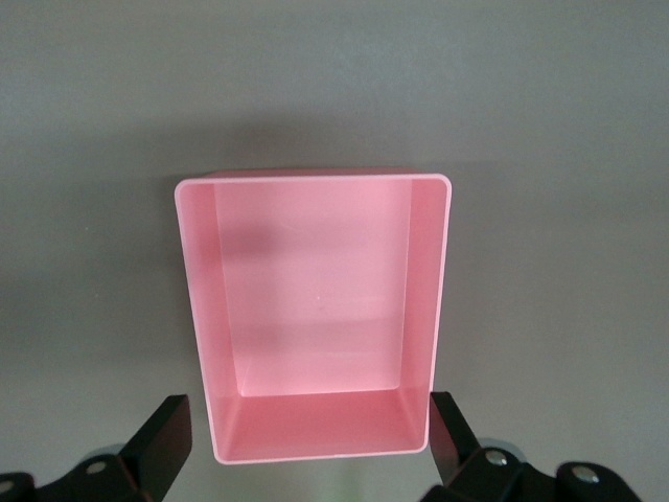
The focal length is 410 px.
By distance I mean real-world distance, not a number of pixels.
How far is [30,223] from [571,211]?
2.033ft

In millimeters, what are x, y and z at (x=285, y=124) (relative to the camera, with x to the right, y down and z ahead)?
(-54, -134, 425)

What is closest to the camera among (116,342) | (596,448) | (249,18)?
(249,18)

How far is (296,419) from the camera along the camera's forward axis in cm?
50.7

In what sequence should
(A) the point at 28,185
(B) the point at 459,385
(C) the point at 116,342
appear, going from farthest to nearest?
(B) the point at 459,385 → (C) the point at 116,342 → (A) the point at 28,185

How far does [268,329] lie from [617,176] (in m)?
0.457

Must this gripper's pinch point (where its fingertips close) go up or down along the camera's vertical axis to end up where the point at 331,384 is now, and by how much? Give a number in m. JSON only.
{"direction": "down", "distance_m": 0.118}

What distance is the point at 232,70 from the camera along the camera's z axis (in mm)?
403

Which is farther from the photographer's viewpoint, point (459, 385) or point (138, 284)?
point (459, 385)

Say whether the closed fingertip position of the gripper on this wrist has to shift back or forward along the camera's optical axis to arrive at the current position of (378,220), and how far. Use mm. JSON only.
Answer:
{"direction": "forward", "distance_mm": 305}

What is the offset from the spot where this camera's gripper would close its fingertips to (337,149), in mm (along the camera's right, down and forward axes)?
(11, -172, 273)

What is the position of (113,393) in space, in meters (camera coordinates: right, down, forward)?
(-0.293, 0.185, 0.525)

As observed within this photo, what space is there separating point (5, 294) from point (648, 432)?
90.7cm

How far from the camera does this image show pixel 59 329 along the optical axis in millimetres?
489

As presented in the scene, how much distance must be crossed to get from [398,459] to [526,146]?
0.468m

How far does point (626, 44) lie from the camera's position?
42.0cm

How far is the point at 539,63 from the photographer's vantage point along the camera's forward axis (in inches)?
16.54

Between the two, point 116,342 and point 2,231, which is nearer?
point 2,231

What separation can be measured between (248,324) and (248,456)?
0.150m

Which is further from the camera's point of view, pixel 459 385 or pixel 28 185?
pixel 459 385

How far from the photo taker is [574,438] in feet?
1.999

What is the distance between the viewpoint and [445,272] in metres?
0.497

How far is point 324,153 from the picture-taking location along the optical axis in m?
0.438

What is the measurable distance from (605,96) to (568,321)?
0.919 feet

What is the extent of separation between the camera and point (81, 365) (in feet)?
1.665

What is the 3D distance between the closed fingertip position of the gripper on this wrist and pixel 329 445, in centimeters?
35.0

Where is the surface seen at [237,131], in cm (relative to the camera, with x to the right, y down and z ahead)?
(-10.4, -12.7, 42.3)
